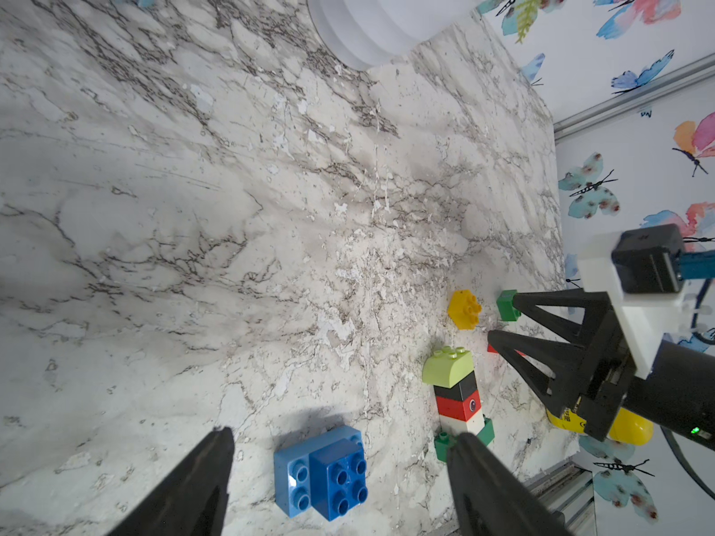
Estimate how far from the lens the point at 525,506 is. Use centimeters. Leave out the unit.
6.3
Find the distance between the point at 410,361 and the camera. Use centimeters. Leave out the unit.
30.5
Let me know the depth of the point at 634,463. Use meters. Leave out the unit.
0.598
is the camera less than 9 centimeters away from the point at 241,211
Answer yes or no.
no
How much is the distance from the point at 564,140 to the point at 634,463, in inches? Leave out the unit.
26.6
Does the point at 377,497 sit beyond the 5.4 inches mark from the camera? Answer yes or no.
yes
